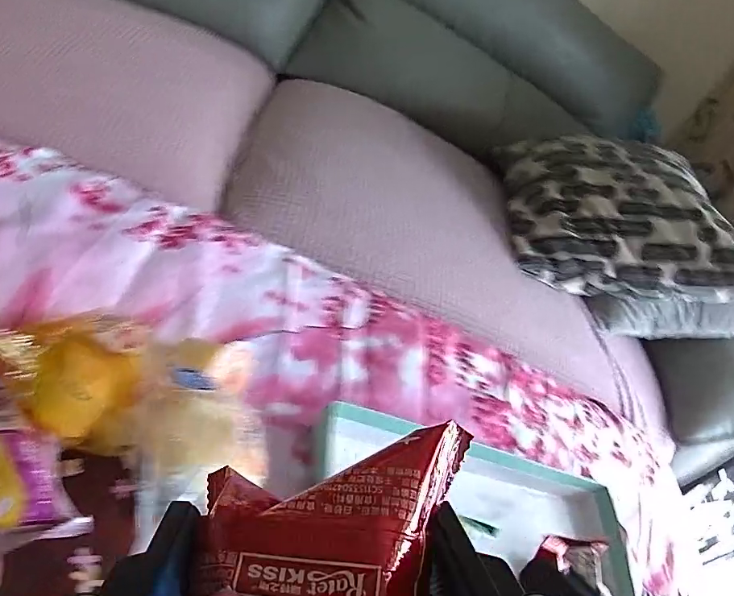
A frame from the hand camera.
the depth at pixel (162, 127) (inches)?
18.2
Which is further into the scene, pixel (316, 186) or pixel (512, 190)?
pixel (512, 190)
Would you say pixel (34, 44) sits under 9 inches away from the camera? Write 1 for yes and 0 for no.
0
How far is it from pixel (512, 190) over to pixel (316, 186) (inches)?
14.2
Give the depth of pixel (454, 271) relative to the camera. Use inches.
21.3
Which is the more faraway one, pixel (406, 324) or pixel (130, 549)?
pixel (406, 324)
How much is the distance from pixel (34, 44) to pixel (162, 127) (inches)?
9.2
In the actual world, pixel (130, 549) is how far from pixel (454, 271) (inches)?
17.1
